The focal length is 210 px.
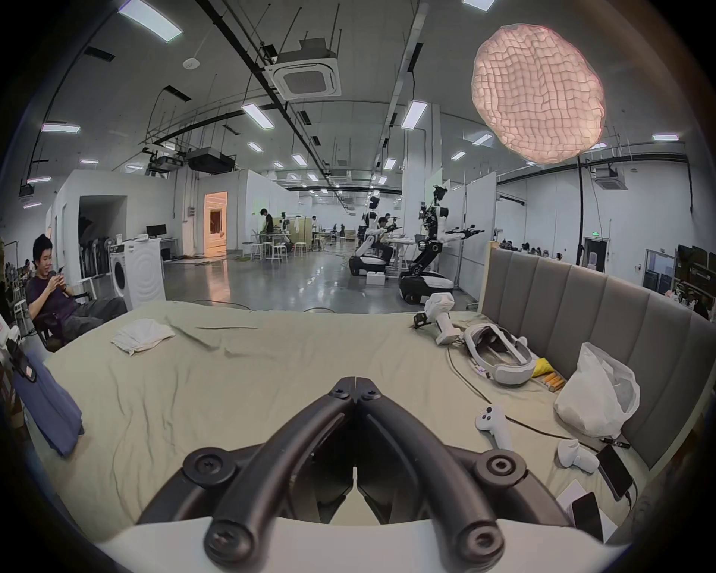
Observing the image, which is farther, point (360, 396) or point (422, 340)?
point (422, 340)

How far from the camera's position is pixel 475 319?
922mm

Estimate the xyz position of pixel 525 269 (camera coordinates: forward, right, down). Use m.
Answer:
(0.672, 0.668, -0.070)

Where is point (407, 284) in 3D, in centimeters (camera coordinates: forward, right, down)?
(258.4, 61.1, -2.7)

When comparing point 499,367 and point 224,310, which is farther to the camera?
point 224,310

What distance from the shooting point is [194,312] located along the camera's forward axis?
840 mm

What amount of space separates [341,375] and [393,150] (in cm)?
712.6

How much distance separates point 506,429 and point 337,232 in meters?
6.581

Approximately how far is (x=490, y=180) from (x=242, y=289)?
3.798m

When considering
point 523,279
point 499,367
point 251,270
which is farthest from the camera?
point 251,270

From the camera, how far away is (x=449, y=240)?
7.724 ft

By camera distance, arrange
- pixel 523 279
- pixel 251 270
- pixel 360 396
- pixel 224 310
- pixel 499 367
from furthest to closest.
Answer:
pixel 251 270 > pixel 224 310 > pixel 523 279 > pixel 499 367 > pixel 360 396

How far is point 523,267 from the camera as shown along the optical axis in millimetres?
684

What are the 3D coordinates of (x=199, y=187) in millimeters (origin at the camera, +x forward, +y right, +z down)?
(5488, -5554, -3477)

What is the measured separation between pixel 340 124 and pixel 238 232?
4802 mm

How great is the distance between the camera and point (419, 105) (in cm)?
284.6

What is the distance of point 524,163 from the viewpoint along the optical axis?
500.4 cm

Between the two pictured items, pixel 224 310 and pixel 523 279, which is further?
pixel 224 310

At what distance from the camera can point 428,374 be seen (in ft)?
1.812

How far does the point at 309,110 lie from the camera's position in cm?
484.1

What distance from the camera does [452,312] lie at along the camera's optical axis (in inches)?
39.93

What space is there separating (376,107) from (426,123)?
4.921 ft

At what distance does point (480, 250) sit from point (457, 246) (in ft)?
2.780
